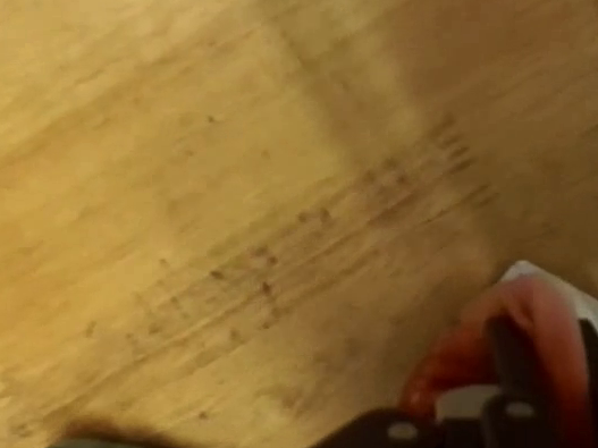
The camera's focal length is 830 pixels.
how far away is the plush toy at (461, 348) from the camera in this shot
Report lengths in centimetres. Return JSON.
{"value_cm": 17.1}
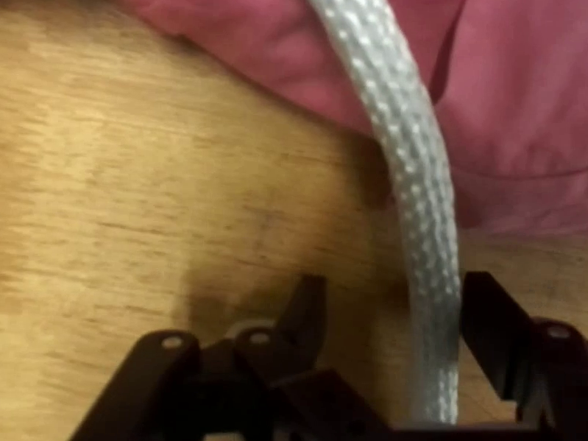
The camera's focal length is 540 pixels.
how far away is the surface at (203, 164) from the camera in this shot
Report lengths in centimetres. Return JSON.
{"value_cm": 15.6}
